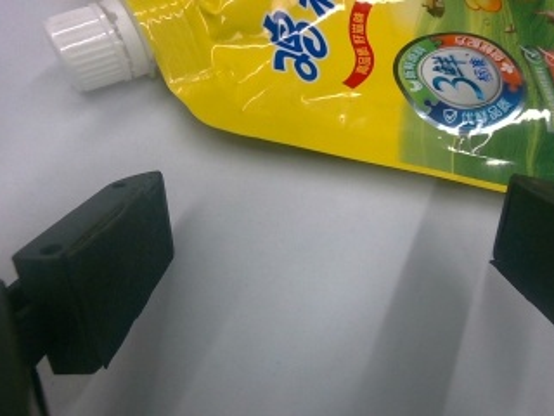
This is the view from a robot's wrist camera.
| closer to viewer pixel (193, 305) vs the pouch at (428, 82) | pixel (193, 305) |
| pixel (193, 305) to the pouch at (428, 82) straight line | 10 cm |
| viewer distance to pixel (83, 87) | 11 cm |
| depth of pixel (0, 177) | 10 cm |
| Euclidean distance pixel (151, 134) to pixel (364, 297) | 8 cm |
